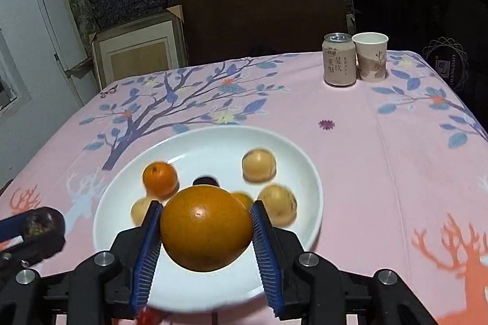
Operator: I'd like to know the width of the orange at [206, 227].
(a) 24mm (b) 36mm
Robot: b
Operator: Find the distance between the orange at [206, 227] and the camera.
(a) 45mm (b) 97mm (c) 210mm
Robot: b
